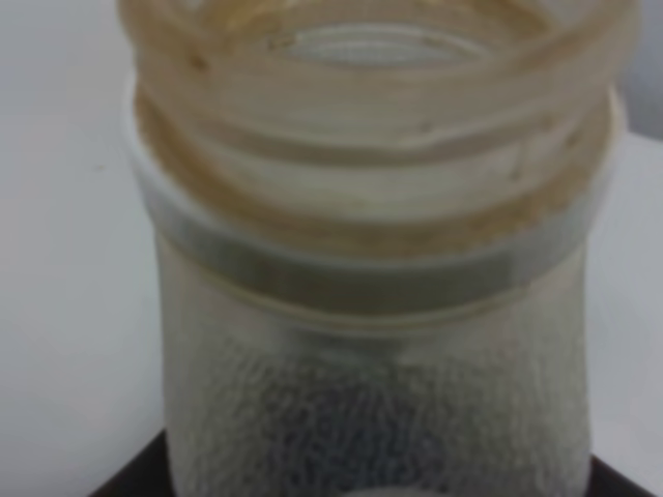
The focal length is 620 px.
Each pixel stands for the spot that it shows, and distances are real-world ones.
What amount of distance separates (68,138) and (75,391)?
113mm

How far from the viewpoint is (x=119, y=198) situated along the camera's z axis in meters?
0.22

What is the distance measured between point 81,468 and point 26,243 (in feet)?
0.27

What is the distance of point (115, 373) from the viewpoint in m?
0.17

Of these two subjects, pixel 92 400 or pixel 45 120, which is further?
pixel 45 120

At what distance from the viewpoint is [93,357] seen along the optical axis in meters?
0.18

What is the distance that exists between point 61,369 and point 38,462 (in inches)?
1.04

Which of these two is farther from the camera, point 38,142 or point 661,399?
point 38,142

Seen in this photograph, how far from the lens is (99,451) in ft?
0.52

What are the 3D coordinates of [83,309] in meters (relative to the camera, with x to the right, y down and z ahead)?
(-0.073, 0.017, 0.188)

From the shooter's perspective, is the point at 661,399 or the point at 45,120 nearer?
the point at 661,399

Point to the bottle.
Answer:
(379, 239)

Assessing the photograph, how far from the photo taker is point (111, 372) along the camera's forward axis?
17.4cm

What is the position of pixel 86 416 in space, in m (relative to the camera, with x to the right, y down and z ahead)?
(-0.063, 0.043, 0.165)

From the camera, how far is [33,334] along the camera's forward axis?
0.18m

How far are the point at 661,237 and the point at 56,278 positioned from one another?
0.19m

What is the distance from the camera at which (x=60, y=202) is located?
0.716 ft

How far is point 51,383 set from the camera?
170 mm
